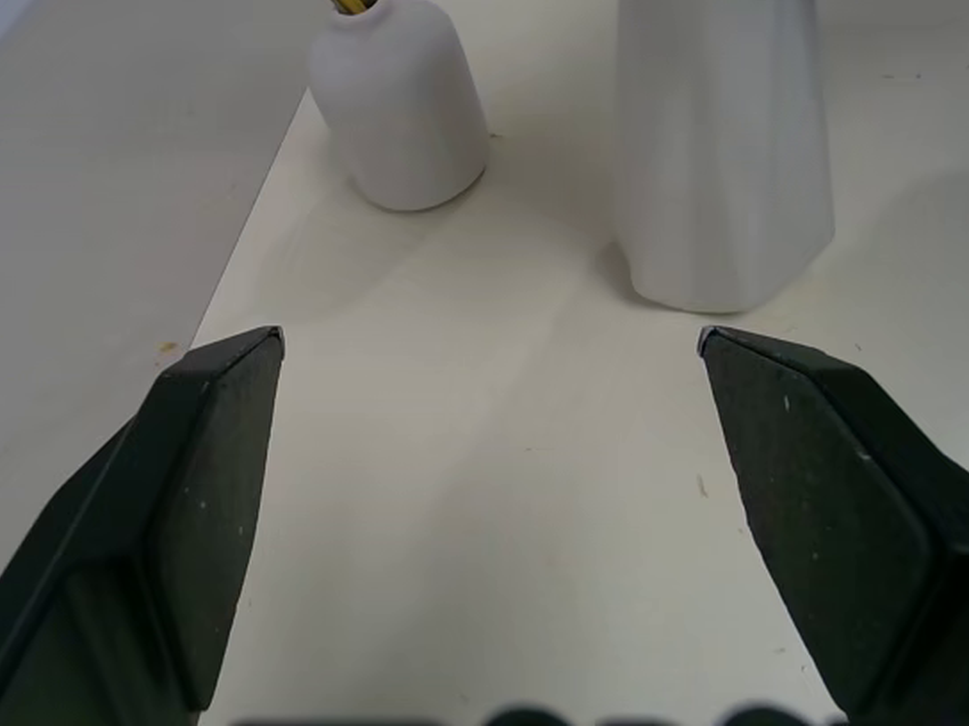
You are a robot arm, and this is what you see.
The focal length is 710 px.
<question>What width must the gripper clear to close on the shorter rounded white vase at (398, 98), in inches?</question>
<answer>2.9 inches</answer>
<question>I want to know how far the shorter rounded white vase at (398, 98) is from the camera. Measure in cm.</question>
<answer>31.2 centimeters</answer>
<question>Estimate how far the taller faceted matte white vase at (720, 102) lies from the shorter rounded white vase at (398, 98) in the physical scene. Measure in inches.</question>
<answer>5.8 inches</answer>
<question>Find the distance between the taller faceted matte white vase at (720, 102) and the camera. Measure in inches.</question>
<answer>8.3 inches</answer>
